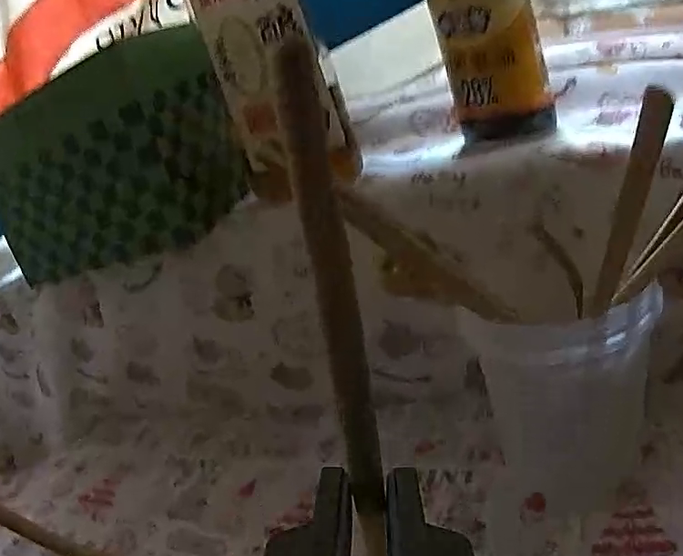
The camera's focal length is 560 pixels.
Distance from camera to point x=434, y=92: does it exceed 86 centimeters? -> no
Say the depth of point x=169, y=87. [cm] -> approximately 31.6 centimeters
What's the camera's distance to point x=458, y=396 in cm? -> approximately 34.5 centimeters
